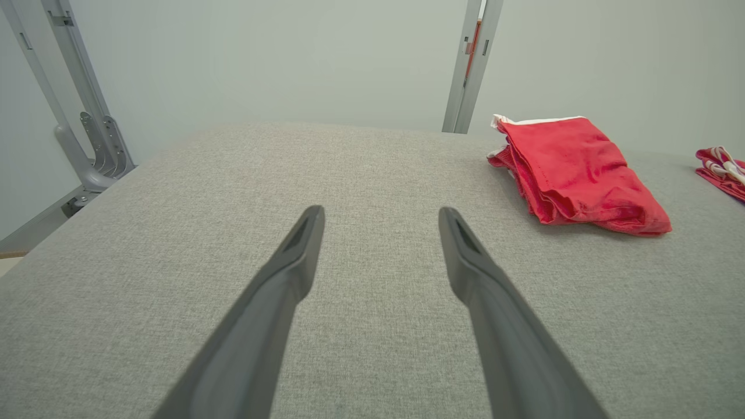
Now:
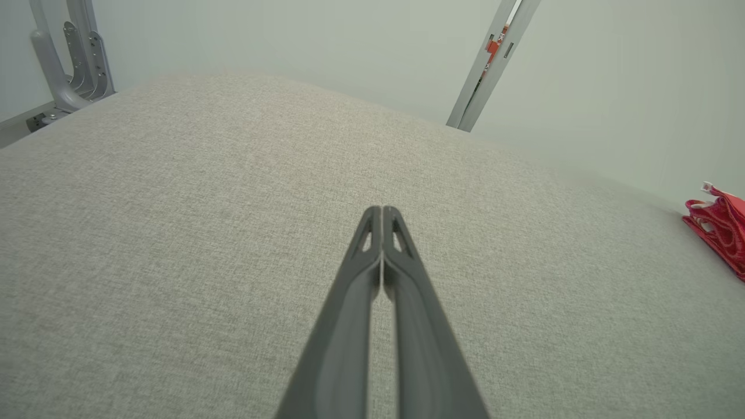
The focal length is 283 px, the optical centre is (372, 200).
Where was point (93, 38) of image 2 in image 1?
[107, 122]
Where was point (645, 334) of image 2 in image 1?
[665, 295]
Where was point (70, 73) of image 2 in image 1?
[92, 157]
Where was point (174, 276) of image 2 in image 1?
[208, 317]
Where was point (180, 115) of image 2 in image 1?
[193, 176]
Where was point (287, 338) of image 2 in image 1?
[313, 355]
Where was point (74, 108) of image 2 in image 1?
[102, 187]
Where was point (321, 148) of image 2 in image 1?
[320, 179]
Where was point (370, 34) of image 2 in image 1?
[351, 63]
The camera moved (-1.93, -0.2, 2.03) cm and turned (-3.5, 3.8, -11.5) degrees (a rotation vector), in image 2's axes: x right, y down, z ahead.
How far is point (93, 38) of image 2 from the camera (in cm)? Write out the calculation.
Match in image 1: (107, 122)
Lens distortion: too large to triangulate
Estimated depth ~ 72.2 cm
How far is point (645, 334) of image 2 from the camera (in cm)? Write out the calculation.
Match in image 1: (665, 295)
Lens distortion: too large to triangulate
Estimated depth ~ 23.0 cm
